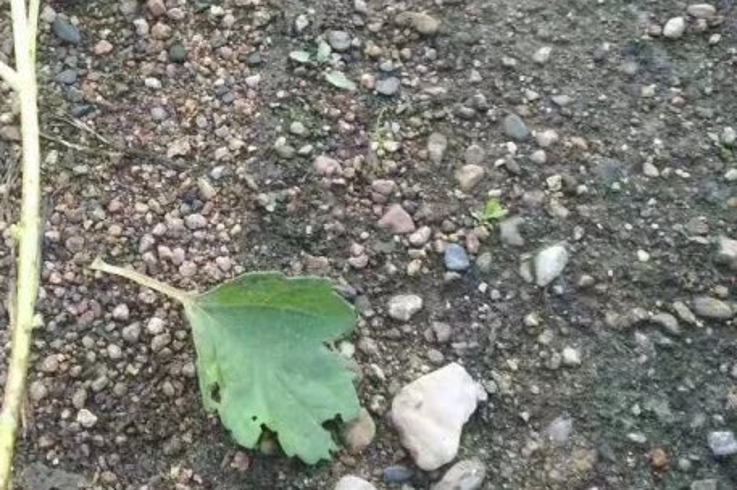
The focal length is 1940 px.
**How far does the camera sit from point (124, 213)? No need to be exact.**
0.76 m or so.

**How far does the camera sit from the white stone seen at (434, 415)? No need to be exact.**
0.70 m or so.

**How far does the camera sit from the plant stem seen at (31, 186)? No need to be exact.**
0.73 m or so.

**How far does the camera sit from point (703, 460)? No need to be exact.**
0.69 m or so.

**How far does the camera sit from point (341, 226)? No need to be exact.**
0.75 m or so.

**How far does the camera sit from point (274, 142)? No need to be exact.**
0.77 m or so.

